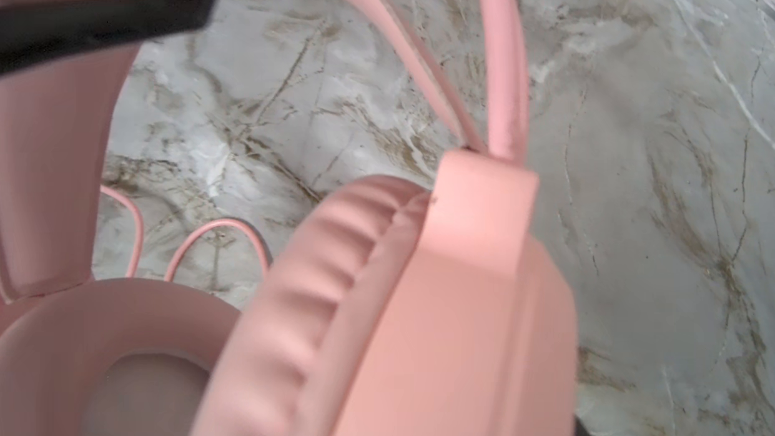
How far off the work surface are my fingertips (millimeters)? 169 mm
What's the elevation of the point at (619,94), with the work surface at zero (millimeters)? 0 mm
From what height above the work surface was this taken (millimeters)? 274 mm
